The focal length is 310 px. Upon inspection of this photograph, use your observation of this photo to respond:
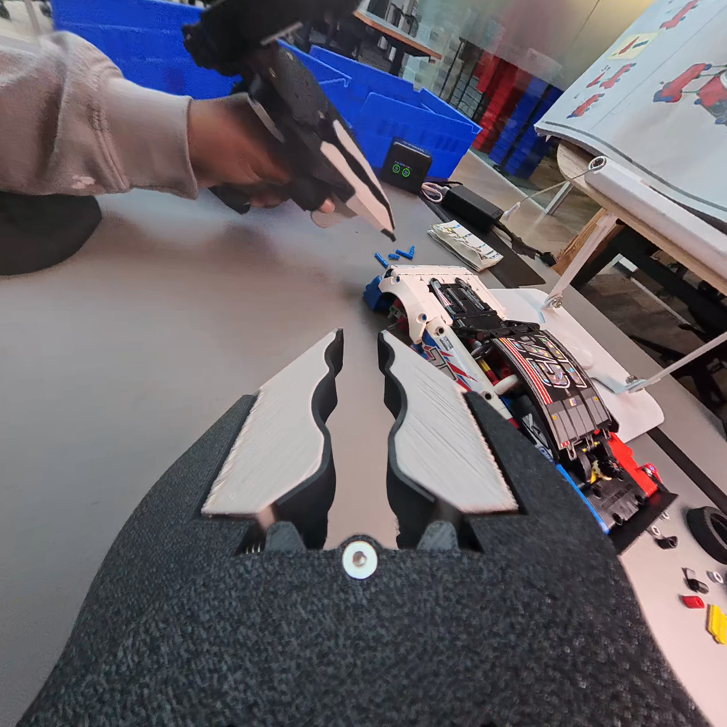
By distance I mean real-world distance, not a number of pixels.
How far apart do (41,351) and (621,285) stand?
381.4cm

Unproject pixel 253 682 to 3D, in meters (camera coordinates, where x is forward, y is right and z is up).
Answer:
(0.039, -0.014, -0.041)

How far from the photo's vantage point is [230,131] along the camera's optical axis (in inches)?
9.20

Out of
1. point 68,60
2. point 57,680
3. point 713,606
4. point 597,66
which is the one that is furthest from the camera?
point 597,66

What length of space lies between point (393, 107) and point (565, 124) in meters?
0.288

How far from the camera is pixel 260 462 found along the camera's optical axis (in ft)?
0.240

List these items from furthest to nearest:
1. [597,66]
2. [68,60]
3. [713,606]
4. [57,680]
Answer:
[597,66]
[713,606]
[68,60]
[57,680]

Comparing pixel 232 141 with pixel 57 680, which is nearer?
pixel 57 680

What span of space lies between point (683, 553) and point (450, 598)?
335 millimetres

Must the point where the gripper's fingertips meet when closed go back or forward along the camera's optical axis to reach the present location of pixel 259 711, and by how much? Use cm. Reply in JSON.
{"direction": "back", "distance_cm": 11.5}

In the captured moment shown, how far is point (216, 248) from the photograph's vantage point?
0.943 ft

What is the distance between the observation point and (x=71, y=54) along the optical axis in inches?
7.85

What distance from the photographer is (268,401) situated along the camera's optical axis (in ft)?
0.301

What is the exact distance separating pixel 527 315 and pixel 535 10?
508.2cm

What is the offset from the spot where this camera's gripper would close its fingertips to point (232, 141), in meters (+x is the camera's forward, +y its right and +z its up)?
(0.085, -0.102, 0.158)

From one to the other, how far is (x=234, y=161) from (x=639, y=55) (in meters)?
0.373

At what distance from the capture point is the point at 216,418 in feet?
0.625

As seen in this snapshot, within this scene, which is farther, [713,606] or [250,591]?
[713,606]

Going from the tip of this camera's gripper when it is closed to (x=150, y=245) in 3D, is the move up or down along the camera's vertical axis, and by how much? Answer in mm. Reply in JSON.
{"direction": "up", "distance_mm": 87}

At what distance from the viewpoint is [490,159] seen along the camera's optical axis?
4.334 m

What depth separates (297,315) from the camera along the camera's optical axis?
0.880ft

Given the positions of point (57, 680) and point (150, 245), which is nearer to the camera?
point (57, 680)

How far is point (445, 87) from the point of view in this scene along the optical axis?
447.0cm

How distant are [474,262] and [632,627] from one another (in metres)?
0.440

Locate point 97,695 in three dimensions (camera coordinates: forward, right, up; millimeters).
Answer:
(38, -33, -42)

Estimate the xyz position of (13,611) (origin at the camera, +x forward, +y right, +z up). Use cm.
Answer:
(11.9, -13.6, -9.7)

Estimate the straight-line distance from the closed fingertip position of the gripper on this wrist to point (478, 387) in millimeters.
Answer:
113
